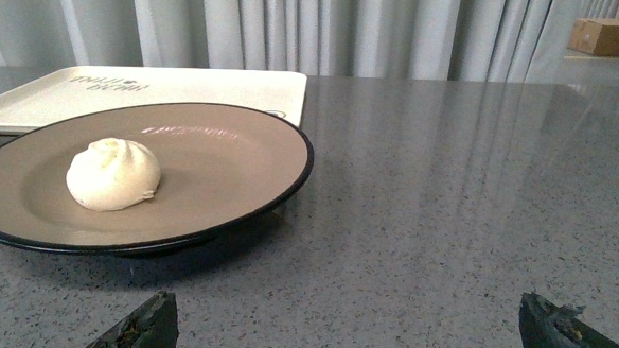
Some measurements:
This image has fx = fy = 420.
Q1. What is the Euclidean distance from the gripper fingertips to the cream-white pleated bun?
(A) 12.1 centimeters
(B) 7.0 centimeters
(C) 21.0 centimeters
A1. C

